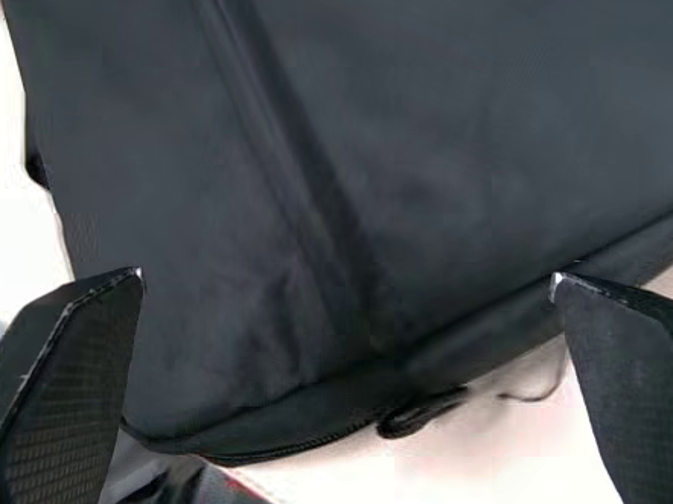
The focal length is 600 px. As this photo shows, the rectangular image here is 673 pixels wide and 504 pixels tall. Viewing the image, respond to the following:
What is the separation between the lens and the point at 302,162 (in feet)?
0.511

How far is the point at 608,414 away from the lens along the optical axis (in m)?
0.090

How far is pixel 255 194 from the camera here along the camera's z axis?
164 mm

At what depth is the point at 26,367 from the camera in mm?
64

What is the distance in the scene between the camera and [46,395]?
0.064m

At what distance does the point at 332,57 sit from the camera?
0.529 ft

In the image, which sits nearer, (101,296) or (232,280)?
(101,296)

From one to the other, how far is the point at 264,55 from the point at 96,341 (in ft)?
0.361

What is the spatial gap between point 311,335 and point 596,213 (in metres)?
0.075

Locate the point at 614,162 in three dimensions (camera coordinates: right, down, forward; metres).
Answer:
(0.062, -0.020, 0.135)

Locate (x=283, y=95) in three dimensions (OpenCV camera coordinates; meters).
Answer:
(-0.014, -0.043, 0.161)

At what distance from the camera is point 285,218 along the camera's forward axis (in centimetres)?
15.9

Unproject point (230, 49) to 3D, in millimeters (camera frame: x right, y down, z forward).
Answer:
(-31, -59, 170)

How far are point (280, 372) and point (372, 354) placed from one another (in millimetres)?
26

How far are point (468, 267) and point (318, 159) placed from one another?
4.7 centimetres

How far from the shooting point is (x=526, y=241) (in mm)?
142

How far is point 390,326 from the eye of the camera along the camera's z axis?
0.506 ft

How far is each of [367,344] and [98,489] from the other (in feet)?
0.288

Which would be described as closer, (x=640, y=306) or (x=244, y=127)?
(x=640, y=306)

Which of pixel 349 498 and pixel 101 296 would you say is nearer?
pixel 101 296

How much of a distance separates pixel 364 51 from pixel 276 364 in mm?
88
